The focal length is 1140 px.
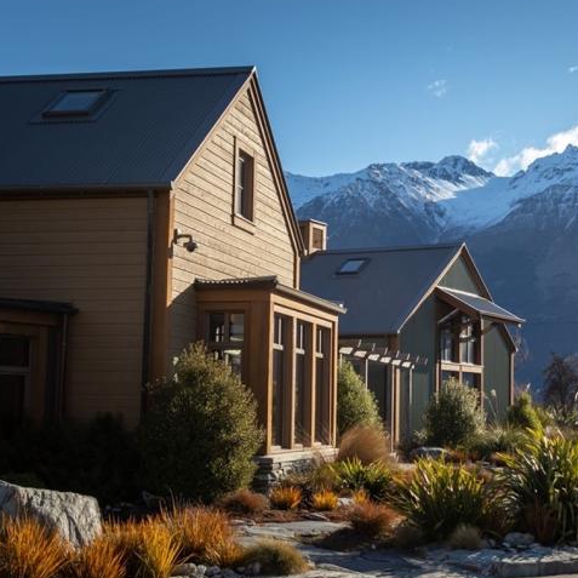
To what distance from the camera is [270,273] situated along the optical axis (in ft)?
73.7

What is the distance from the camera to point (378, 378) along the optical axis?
1175 inches

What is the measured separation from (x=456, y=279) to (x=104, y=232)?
20207 millimetres

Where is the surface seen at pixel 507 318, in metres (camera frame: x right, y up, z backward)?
(6.77, -0.90, -35.18)

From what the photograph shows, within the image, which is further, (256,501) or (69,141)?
(69,141)

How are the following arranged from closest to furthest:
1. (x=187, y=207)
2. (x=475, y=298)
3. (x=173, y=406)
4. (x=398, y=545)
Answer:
(x=398, y=545) < (x=173, y=406) < (x=187, y=207) < (x=475, y=298)

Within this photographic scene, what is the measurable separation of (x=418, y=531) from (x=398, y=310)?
755 inches

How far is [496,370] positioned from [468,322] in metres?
4.90

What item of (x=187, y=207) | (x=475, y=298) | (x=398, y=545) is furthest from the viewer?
(x=475, y=298)

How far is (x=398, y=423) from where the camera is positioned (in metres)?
30.1

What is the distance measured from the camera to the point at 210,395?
15.6 meters

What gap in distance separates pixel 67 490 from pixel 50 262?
4.19m

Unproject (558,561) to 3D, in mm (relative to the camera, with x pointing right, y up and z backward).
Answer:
(2836, -2874, -11969)

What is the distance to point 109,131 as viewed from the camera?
64.7 ft

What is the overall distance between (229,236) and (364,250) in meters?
17.1

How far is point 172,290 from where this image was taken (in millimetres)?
17551

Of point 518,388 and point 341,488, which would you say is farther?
point 518,388

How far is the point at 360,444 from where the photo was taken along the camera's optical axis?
20102 millimetres

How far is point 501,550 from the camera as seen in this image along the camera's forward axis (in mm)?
12591

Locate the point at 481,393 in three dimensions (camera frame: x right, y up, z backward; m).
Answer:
(6.20, -3.35, -36.52)

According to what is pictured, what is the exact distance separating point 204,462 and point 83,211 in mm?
4914

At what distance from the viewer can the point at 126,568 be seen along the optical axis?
10.1 metres
